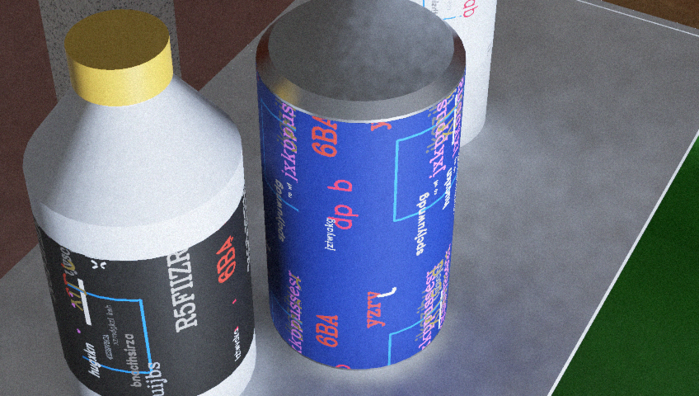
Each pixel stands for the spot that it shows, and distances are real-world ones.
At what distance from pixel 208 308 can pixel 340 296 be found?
0.152 ft

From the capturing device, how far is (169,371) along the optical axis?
0.42 meters

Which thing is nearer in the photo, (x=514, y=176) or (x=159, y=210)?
(x=159, y=210)

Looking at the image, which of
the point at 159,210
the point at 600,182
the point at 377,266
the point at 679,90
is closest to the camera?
the point at 159,210

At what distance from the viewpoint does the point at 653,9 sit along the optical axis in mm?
2034

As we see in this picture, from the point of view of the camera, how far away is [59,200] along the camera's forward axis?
381 mm

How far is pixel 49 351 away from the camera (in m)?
0.47

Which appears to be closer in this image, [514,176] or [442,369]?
[442,369]

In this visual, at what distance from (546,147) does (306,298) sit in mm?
162

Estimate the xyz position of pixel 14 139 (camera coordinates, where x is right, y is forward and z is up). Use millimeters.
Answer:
(-611, 2356, 107)

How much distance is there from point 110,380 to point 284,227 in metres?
0.08

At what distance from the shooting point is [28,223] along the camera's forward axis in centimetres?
219.1

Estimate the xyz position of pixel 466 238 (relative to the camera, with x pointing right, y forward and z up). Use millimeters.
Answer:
(47, 513, -16)

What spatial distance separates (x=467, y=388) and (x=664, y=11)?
166.6cm

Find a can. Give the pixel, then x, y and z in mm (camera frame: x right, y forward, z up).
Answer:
(359, 176), at (3, 396, 6)

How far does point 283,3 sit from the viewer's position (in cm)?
268.0

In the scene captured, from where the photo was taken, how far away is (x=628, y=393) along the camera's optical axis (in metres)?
0.61

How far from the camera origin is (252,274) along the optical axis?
499mm
